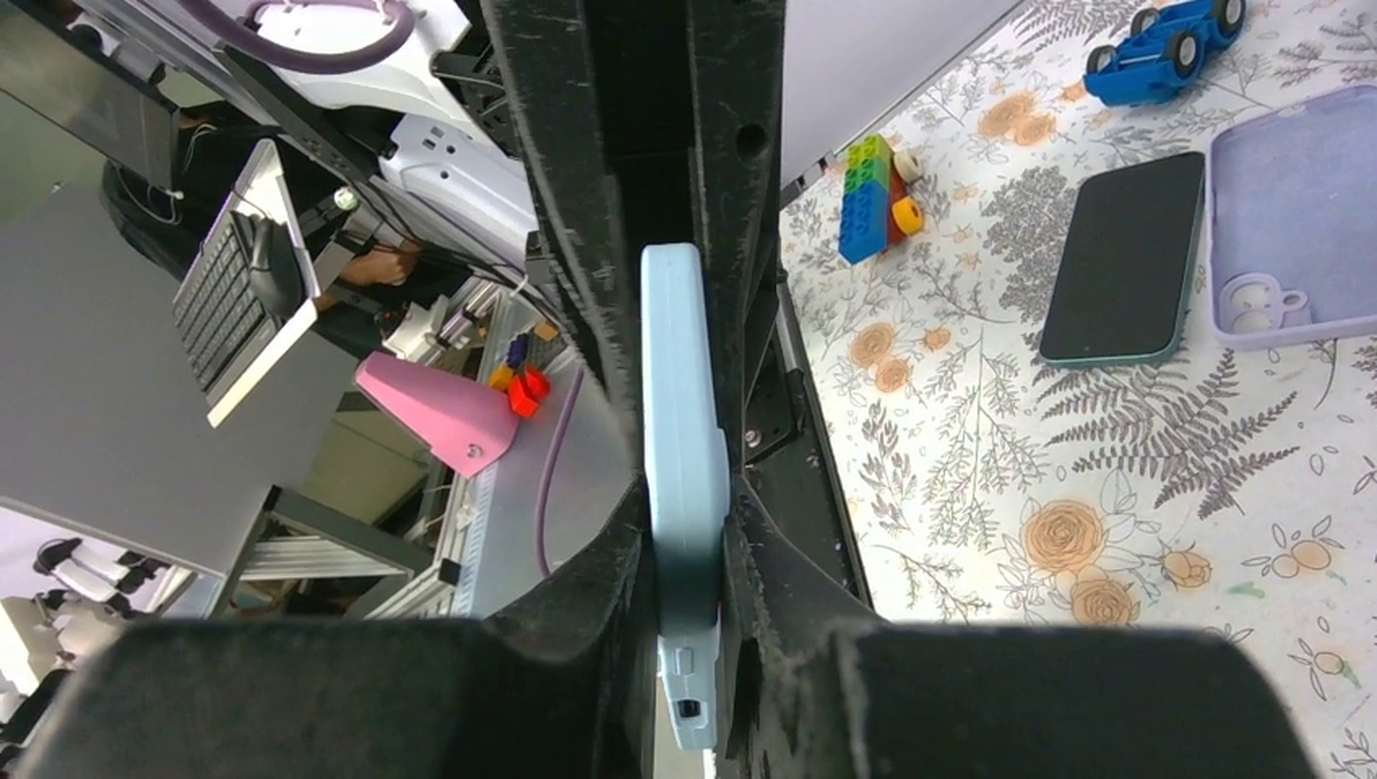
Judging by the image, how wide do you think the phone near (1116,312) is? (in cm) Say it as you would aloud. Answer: seven centimetres
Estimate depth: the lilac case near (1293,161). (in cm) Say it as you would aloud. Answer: thirty-seven centimetres
